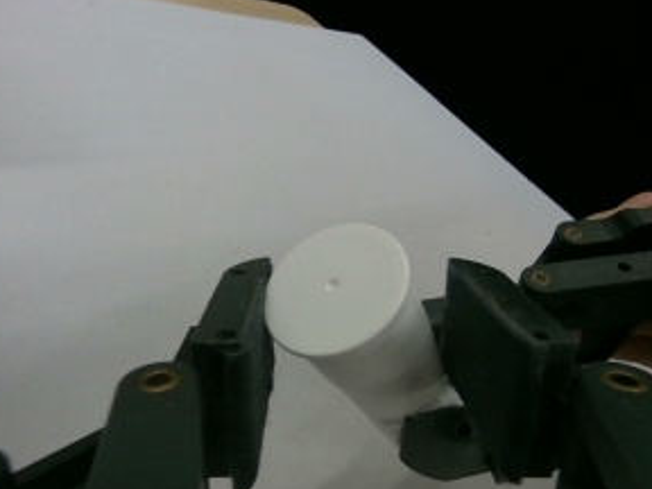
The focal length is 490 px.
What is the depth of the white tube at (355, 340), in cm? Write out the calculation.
Real size ≈ 2.3 cm
Edge pixels: (323, 373), (411, 285)
Size in pixels = √((411 - 323)² + (373 - 285)²) = 124 px
Distance = focal length · real size / size in pixels = 490 · 2.3 / 124 = 9.1 cm
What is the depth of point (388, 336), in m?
0.087
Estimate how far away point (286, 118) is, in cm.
33.8
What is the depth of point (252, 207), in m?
0.249
